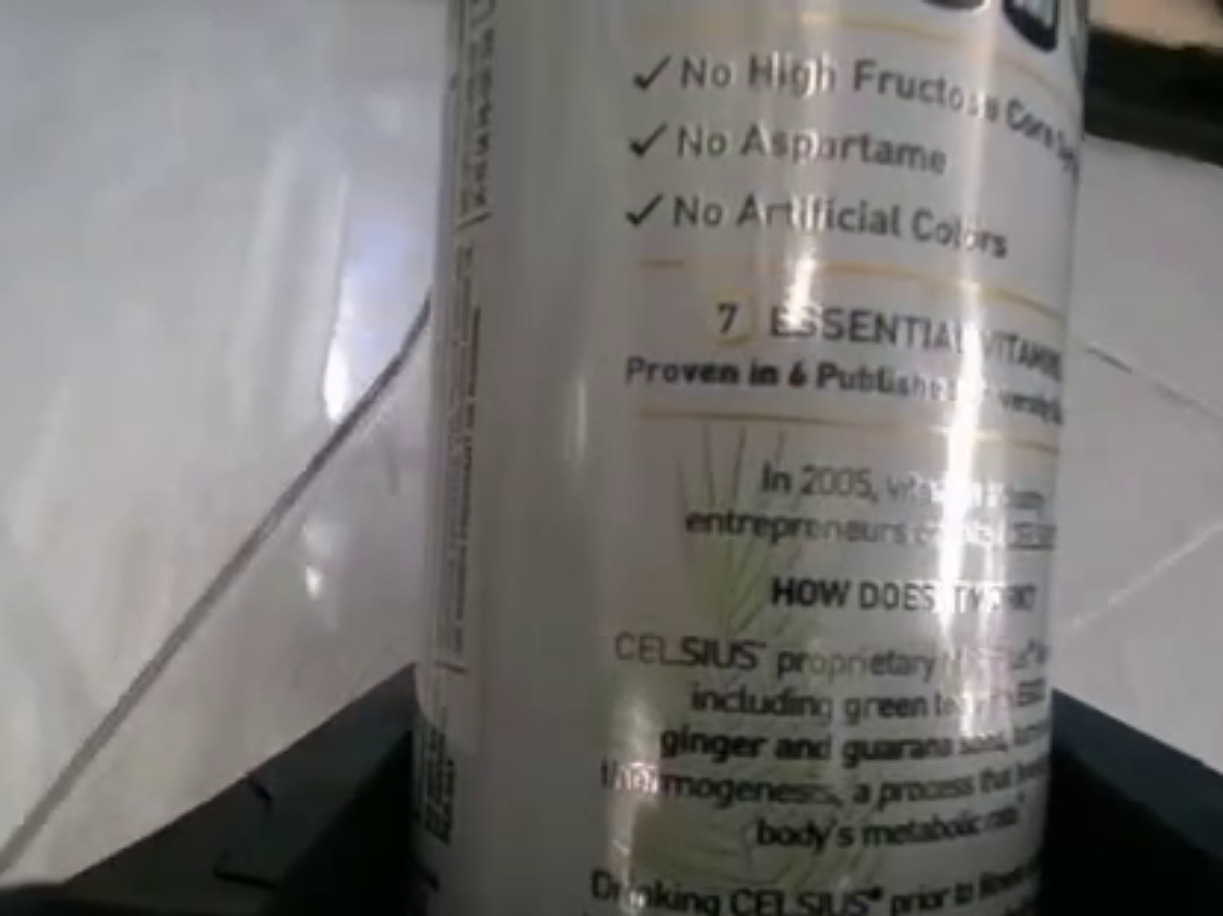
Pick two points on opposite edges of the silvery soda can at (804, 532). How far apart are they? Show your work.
True size ≈ 4.8 cm
Opposite edges: (432, 515), (1057, 544)
Apparent size = √((1057 − 432)² + (544 − 515)²) = 626 px
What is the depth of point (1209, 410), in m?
0.380
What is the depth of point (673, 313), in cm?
6.4
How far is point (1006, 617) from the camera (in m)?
0.069
